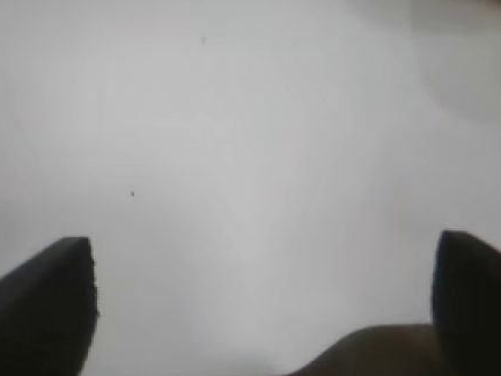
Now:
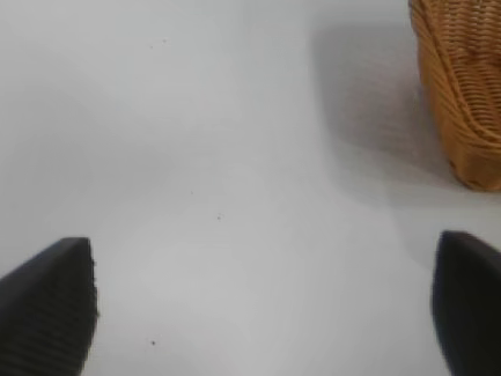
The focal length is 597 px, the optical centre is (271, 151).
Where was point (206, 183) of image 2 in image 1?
out of view
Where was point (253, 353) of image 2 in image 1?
[245, 201]
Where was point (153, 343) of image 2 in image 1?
[132, 193]
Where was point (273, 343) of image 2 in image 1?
[267, 190]
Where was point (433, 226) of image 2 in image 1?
[461, 54]
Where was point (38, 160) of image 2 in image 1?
out of view
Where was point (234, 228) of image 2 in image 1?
[224, 51]
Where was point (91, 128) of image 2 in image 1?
out of view
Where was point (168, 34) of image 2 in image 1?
out of view
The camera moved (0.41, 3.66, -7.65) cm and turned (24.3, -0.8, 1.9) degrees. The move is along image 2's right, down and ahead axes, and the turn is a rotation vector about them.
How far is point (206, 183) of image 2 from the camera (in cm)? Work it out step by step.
Match in image 1: out of view, so can't triangulate
Estimated depth ≈ 44.0 cm
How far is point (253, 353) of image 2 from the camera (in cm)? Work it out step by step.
Match in image 1: (245, 201)
Lens distortion: small
With the camera's turn undone = (245, 201) rotated by (-24.3, 0.8, -1.9) degrees = (257, 484)
Disparity in y = 484 − 353 = 131 px
Pixels from centre = 484 − 151 = 333 px
Depth = (focal length × move down − pixels from centre × move ahead) / disparity = (597 × 3.66 − 333 × (-7.65)) / 131 = (2185.02 − (-2547.45)) / 131 = 4732.47 / 131 = 36.1 cm
